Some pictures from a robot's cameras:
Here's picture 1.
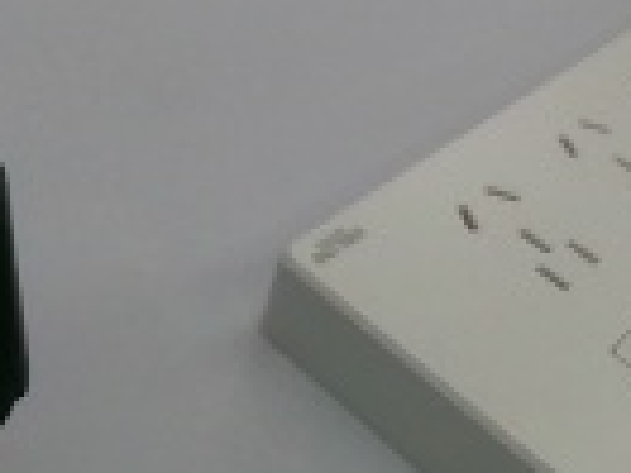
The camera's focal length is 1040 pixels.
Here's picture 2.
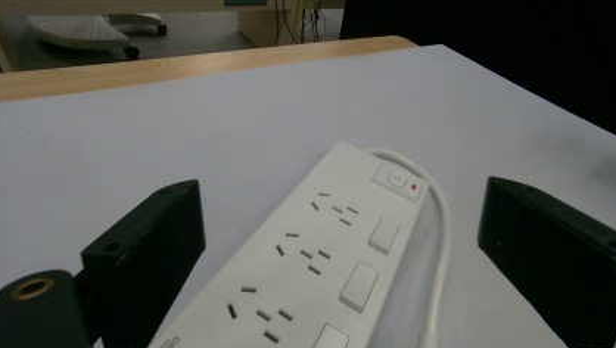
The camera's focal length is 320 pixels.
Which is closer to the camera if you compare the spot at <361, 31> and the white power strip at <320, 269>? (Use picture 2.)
Should be the white power strip at <320, 269>.
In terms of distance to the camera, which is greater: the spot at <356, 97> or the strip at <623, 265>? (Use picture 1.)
The spot at <356, 97>, it's more distant.
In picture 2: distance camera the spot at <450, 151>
345 mm.
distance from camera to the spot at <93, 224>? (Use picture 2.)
The camera is 208 mm from the spot at <93, 224>.
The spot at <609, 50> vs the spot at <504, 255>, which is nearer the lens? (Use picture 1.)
It's the spot at <504, 255>.
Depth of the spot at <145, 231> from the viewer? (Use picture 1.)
248 mm or so.
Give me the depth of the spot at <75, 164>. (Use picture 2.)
Close to 243 mm.
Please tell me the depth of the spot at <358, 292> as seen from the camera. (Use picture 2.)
Roughly 177 mm.
